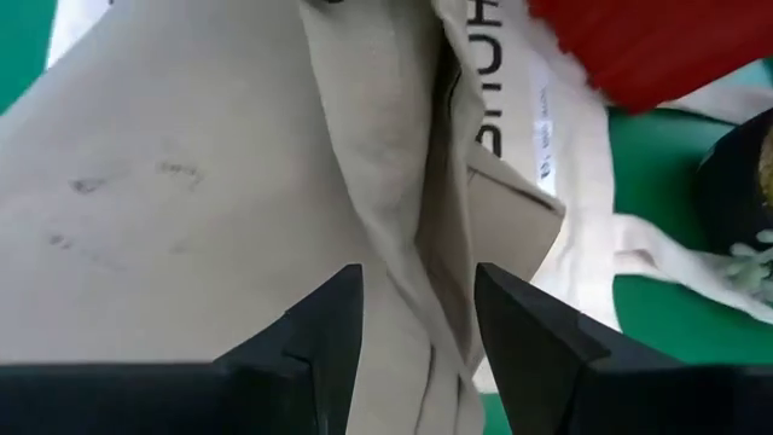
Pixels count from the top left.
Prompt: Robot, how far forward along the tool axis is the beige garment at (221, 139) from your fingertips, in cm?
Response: 10.5 cm

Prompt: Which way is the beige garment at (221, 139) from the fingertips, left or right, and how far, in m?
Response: 0.096 m left

